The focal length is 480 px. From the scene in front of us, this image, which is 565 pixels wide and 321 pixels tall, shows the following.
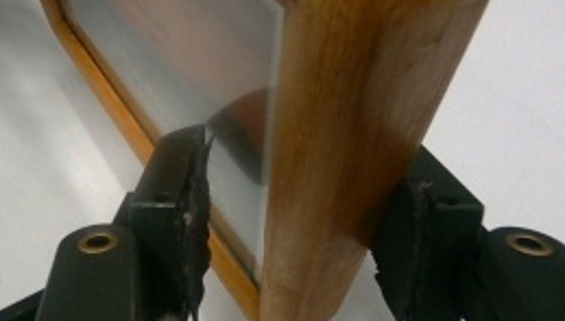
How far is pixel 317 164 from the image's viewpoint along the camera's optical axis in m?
0.064

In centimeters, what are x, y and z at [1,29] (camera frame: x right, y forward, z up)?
(-14.6, 23.0, 6.8)

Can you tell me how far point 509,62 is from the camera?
0.892 feet

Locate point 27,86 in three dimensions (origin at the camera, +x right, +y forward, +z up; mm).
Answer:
(-118, 208, 34)

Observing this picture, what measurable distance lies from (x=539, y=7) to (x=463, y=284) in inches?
11.72

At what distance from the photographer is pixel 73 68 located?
22.0 cm

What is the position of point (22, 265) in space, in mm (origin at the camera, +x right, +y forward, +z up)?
(-90, 157, -36)

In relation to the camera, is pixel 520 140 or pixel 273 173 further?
pixel 520 140

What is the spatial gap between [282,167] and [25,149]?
0.159m

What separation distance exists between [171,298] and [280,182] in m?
0.024

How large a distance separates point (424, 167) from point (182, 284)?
0.044 m

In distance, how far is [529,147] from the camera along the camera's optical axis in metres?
0.230

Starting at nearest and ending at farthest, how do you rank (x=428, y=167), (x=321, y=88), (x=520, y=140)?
(x=321, y=88), (x=428, y=167), (x=520, y=140)

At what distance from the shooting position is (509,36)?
11.36 inches

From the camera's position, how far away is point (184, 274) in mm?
72

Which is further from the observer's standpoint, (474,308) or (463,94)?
(463,94)

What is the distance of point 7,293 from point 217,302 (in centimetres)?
7.0

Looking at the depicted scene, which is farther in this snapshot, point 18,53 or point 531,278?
point 18,53

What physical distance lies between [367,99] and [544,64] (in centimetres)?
25.9

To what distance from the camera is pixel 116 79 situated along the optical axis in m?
0.167

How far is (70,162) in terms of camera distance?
0.186 metres

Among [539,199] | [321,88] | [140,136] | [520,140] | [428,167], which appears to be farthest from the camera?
[520,140]

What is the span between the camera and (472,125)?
23.4 centimetres
